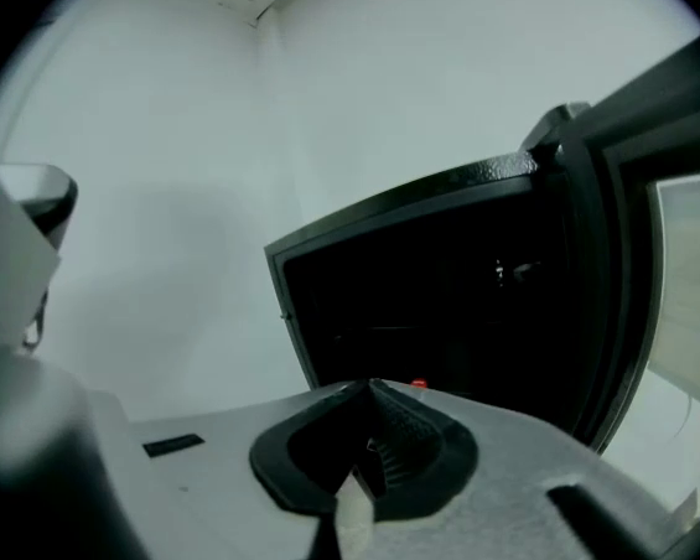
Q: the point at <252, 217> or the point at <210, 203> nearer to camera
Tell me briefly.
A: Looks like the point at <210, 203>.
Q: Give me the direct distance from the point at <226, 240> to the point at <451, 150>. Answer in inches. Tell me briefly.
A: Estimated: 27.5 in.
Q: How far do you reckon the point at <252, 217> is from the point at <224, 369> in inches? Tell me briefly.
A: They're about 19.6 in apart.
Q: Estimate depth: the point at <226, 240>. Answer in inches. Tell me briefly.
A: Approximately 21.1 in.
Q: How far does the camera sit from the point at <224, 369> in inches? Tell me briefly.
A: Maybe 17.8 in.
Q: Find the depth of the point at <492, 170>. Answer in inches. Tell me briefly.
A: Roughly 4.7 in from the viewpoint.
